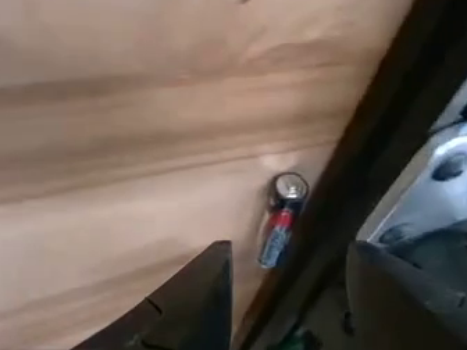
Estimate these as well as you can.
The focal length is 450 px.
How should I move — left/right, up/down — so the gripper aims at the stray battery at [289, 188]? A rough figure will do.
Left by 0 mm / up by 9 mm

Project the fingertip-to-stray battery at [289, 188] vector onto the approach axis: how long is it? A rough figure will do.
25 mm

